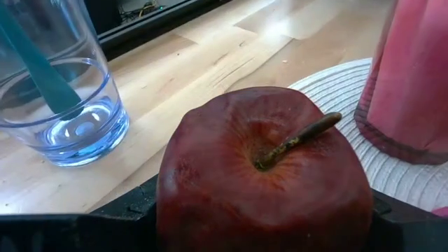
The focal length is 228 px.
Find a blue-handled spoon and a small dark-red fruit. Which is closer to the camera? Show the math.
Blue-handled spoon: pixel (35, 56), depth ≈ 9.8 cm
Small dark-red fruit: pixel (262, 183), depth ≈ 6.0 cm
Comparison: 6.0 < 9.8
Closer to the camera: small dark-red fruit
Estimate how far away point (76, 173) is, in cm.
14.4
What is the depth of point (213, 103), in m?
0.076
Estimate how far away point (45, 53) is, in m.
0.101
